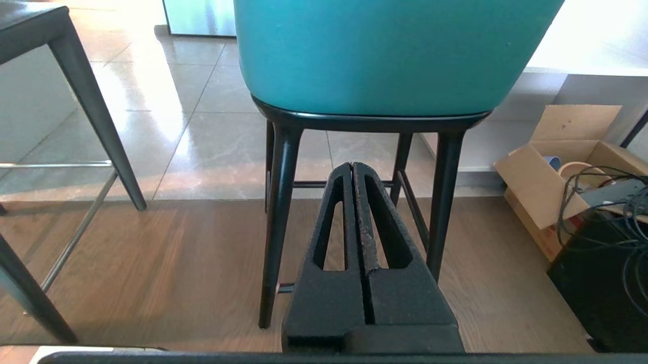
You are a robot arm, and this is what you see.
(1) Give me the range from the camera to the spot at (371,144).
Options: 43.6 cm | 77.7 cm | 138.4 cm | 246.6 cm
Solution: 138.4 cm
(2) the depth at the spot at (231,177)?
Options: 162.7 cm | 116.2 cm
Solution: 116.2 cm
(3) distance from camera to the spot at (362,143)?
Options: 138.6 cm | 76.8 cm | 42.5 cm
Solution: 138.6 cm
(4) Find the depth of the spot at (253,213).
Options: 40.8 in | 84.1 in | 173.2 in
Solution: 40.8 in
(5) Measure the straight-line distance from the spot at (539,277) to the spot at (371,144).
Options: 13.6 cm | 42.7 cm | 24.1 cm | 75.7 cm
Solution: 75.7 cm
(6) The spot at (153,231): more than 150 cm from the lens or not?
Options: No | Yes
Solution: No
